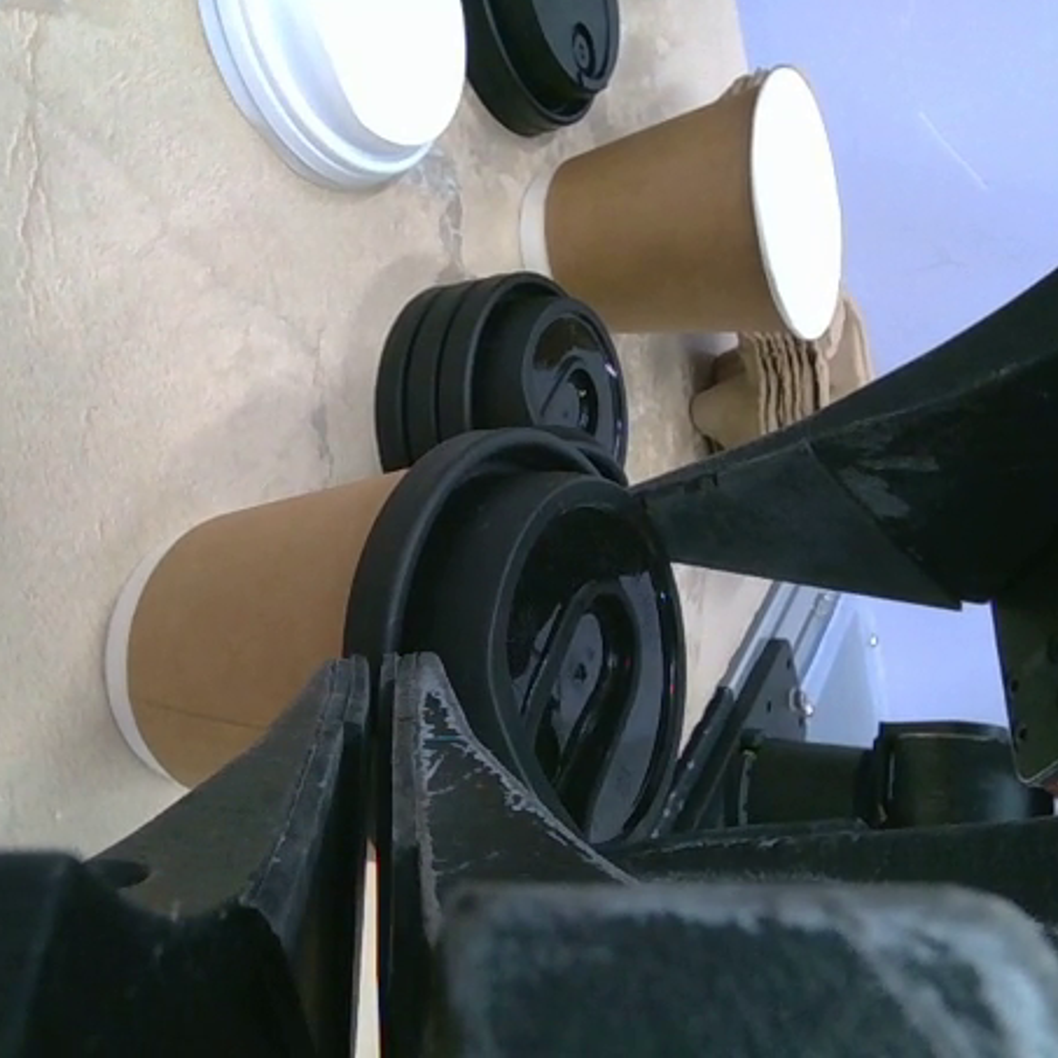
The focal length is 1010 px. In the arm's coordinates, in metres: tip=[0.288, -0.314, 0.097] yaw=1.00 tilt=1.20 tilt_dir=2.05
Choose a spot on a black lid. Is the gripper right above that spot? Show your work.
Black lid: at (524, 589)
Going straight down, the gripper lands at: (35, 658)
Offset right in the picture ≈ 0.030 m
Offset up in the picture ≈ 0.013 m
Picture right, in the arm's axes = (cos(yaw), sin(yaw)) = (cos(1.00), sin(1.00)) = (0.540, 0.841)
Picture up, in the arm's axes = (-sin(yaw), cos(yaw)) = (-0.841, 0.540)
Move = offset right · picture right + offset up · picture up = 0.030 · (0.540, 0.841) + 0.013 · (-0.841, 0.540) = (0.005, 0.032) m
New position = tip + move = (0.288, -0.314) + (0.005, 0.032) = (0.293, -0.282) m
Distance to move = √(0.005² + 0.032²) = 0.032 m
Lined up (within 0.02 m)? 0.032 ≥ 0.02, so no
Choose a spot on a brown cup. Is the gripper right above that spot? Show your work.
Brown cup: at (697, 246)
Going straight down, the gripper lands at: (35, 658)
Offset right in the picture ≈ 0.180 m
Offset up in the picture ≈ 0.125 m
Picture right, in the arm's axes = (cos(yaw), sin(yaw)) = (cos(1.00), sin(1.00)) = (0.540, 0.841)
Picture up, in the arm's axes = (-sin(yaw), cos(yaw)) = (-0.841, 0.540)
Move = offset right · picture right + offset up · picture up = 0.180 · (0.540, 0.841) + 0.125 · (-0.841, 0.540) = (-0.008, 0.219) m
New position = tip + move = (0.288, -0.314) + (-0.008, 0.219) = (0.280, -0.095) m
Distance to move = √((-0.008)² + 0.219²) = 0.219 m
Lined up (within 0.02 m)? 0.219 ≥ 0.02, so no
